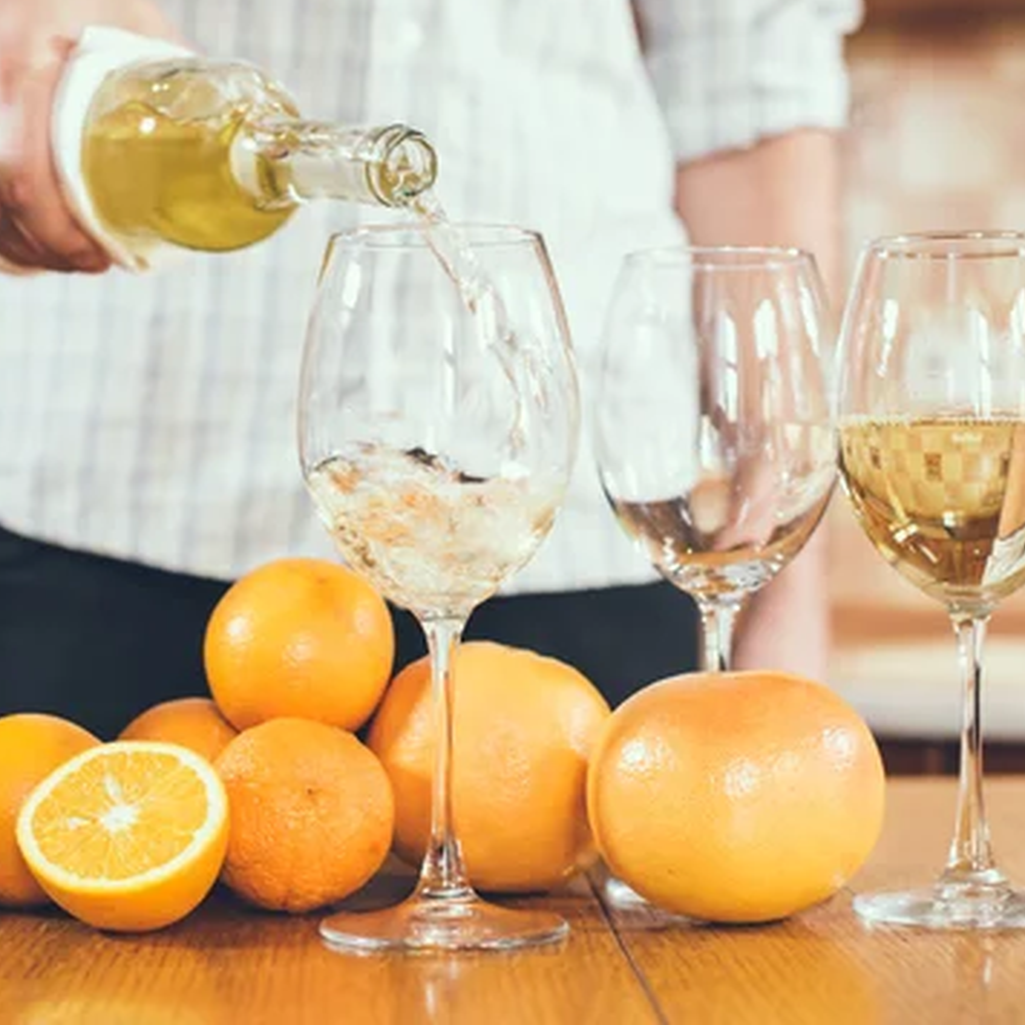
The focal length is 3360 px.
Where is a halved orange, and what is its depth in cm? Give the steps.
Location: (128, 833)
Edges: (24, 856), (228, 816)
Size in pixels = √((228 − 24)² + (856 − 816)²) = 208 px
Real size ≈ 7.7 cm
Distance from the camera = focal length × real size / size in pixels = 3360 × 7.7 / 208 = 124.4 cm
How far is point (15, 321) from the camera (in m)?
1.868
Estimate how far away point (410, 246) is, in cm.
122.7
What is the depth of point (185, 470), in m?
1.825
